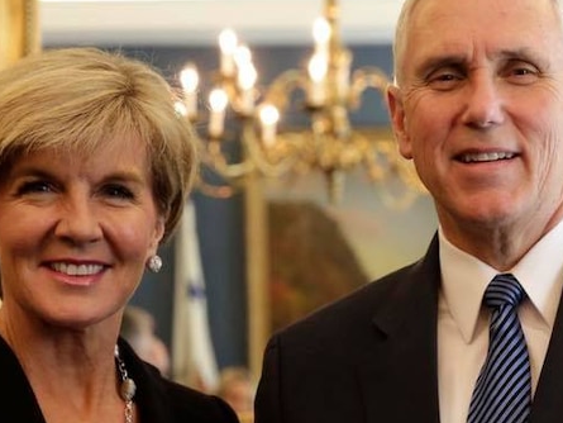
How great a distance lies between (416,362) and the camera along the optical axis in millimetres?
2005

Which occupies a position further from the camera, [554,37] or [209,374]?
[209,374]

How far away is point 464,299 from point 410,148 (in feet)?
0.79

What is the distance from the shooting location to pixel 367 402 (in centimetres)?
202

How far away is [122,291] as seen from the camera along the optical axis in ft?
6.80

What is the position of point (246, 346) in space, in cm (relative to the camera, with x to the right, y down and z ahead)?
(-8, 31, 314)

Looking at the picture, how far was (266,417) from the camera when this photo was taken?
2115 mm

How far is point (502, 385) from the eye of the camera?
1911 millimetres

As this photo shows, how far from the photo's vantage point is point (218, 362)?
3097 mm

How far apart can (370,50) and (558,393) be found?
56.6 inches

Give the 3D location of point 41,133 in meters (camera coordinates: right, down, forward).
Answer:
(-0.34, -0.11, 1.96)

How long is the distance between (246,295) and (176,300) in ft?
0.68

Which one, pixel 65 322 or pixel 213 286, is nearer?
pixel 65 322

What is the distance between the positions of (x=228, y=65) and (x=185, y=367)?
733mm

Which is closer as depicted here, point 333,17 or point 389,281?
point 389,281

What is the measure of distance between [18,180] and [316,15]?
1.28 meters

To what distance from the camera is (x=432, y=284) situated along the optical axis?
2088mm

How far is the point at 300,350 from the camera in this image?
84.0 inches

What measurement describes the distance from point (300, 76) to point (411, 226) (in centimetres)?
46

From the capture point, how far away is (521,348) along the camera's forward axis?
6.38 feet

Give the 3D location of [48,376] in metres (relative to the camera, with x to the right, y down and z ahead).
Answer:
(-0.36, 0.25, 2.10)
